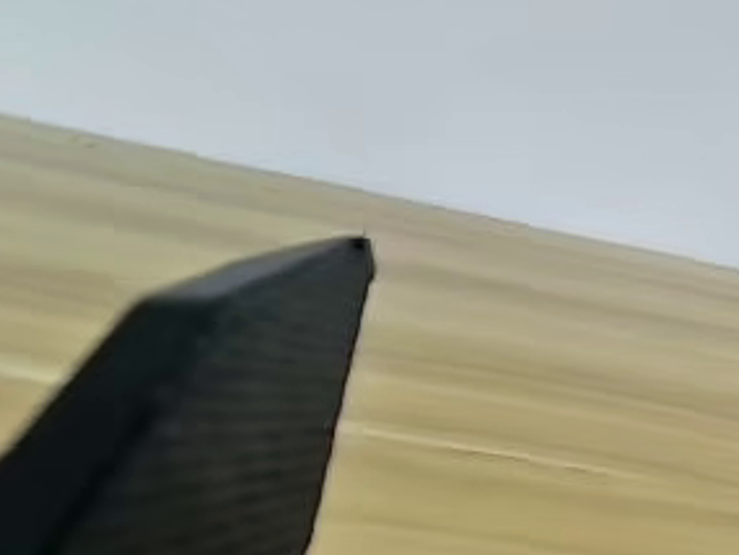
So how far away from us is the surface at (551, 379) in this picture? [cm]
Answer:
36.6 cm.
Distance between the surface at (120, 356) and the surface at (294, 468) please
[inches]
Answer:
1.0 in.
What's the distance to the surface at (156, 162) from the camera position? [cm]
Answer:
58.3 cm.
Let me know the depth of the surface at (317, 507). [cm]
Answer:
9.4 cm.
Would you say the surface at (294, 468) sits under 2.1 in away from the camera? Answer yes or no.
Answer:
No.
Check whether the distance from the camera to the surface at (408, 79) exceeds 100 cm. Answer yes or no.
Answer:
No.
